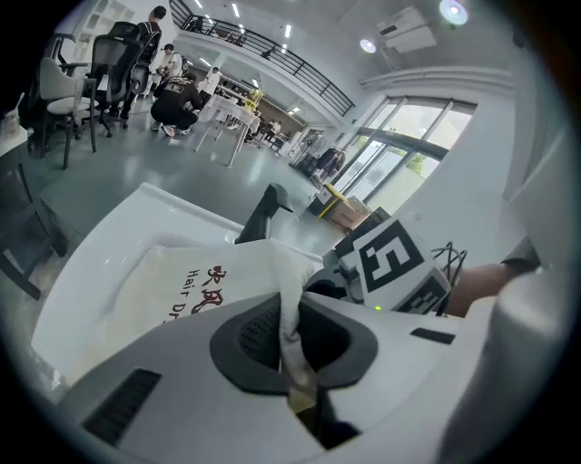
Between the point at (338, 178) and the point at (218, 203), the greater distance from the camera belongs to the point at (338, 178).
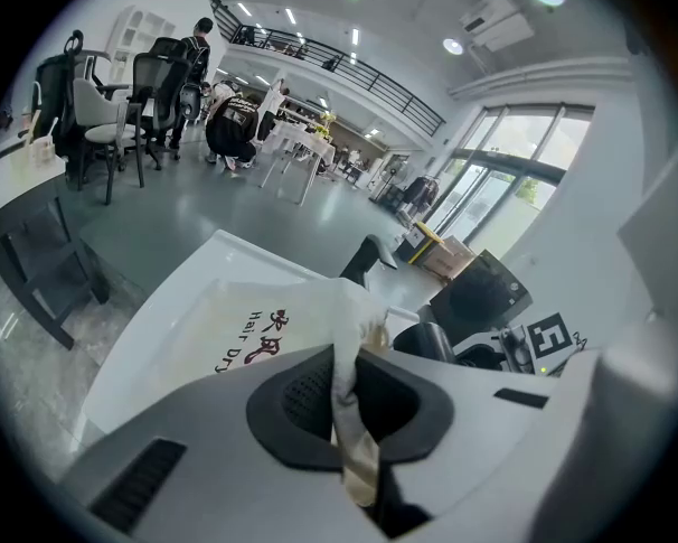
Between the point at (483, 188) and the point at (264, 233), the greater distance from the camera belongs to the point at (483, 188).
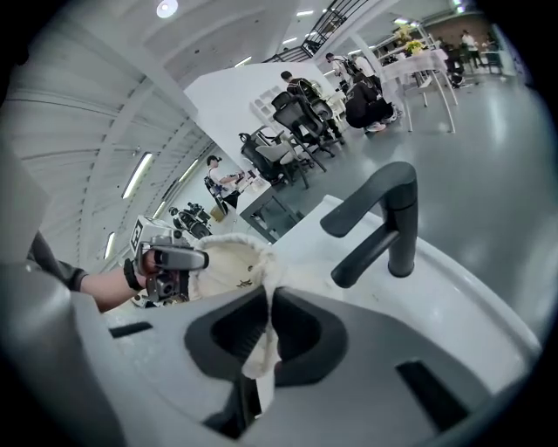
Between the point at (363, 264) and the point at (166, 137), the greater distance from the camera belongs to the point at (166, 137).
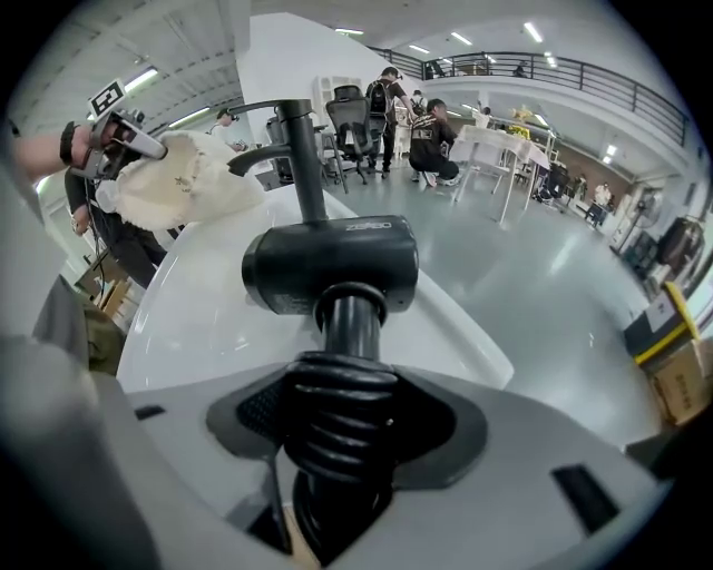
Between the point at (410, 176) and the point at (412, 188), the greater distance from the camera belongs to the point at (410, 176).
